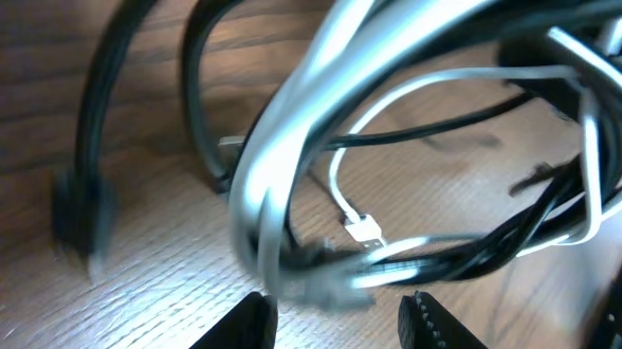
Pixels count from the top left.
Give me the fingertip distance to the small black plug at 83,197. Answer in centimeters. It's 9.4 centimeters.
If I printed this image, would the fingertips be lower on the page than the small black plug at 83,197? Yes.
